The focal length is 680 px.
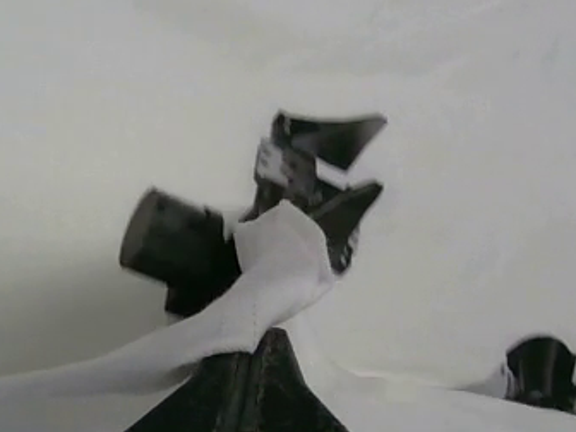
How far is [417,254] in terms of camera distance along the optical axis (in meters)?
0.336

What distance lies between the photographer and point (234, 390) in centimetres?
10.2

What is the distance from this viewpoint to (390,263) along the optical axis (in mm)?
331

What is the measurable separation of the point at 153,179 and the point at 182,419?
0.207m

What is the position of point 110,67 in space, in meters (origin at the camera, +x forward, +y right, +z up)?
(0.281, -0.073, 0.061)

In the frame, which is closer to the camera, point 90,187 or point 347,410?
point 90,187

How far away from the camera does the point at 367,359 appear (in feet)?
1.073

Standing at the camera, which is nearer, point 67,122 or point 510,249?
point 67,122

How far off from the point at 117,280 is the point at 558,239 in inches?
9.34

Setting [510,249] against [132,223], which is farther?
[510,249]

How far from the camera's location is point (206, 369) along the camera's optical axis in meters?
0.112

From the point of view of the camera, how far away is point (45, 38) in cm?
27.1

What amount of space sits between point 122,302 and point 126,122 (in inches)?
2.97

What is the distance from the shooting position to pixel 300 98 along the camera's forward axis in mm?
312

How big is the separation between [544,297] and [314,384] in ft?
0.474

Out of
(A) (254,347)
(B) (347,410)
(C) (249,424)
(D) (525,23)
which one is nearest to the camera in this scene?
(C) (249,424)

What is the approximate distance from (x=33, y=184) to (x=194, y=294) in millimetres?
80

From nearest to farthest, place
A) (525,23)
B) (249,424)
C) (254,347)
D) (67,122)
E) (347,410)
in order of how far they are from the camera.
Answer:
1. (249,424)
2. (254,347)
3. (67,122)
4. (347,410)
5. (525,23)

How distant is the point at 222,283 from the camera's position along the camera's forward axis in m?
0.294

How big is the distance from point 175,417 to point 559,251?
325 millimetres

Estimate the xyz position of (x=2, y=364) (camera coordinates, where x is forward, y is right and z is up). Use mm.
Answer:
(266, -116, -60)

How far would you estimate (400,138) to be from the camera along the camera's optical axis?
0.332m

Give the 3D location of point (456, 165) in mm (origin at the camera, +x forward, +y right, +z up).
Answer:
(344, 85, 25)
